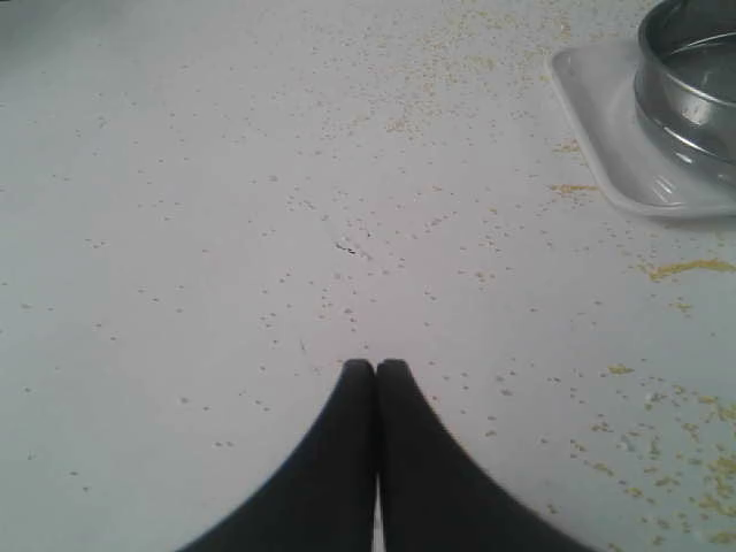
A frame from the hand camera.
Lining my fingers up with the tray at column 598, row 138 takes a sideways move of 15 cm to the right.
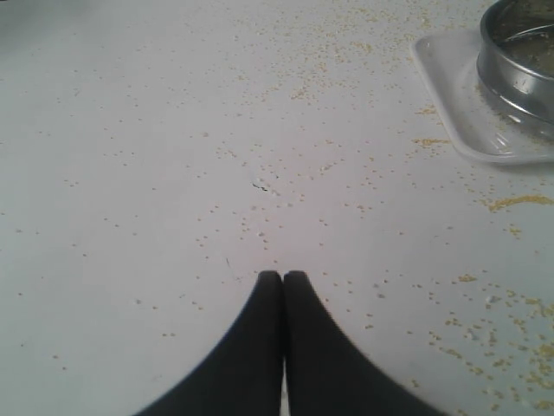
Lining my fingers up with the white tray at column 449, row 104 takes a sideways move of 15 cm to the right.
